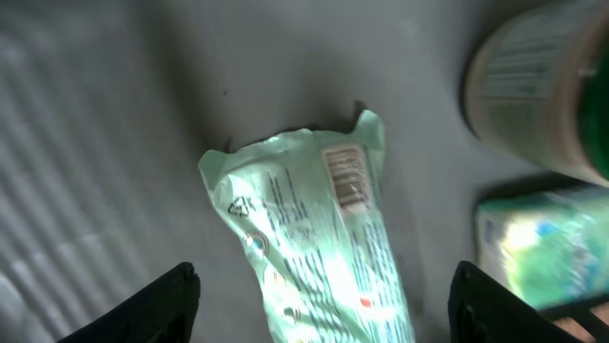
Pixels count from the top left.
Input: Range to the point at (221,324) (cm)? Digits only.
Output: 17.1
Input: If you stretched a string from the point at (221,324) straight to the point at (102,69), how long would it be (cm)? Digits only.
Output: 14.1
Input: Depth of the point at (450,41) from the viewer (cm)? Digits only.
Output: 14.1
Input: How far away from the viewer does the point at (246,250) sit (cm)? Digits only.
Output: 13.5
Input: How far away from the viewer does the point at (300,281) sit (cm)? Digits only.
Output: 13.3
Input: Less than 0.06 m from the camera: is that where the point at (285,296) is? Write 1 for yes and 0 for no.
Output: 0
